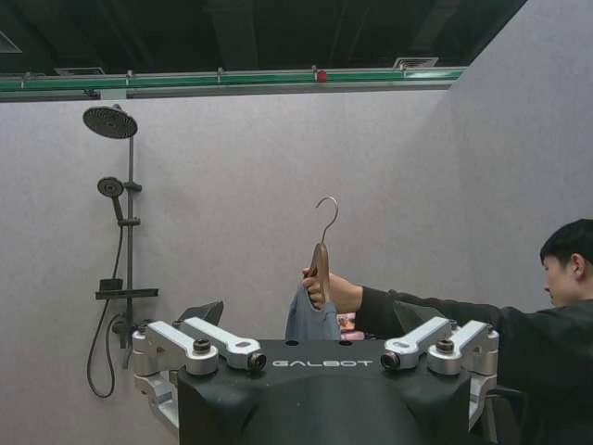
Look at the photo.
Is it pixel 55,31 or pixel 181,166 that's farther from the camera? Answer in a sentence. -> Comparing pixel 181,166 and pixel 55,31, the more distant object is pixel 55,31.
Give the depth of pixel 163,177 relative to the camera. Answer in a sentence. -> Along the camera's viewing axis, pixel 163,177 is 6.4 ft out.
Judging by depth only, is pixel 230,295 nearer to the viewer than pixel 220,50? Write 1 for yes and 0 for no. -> 1
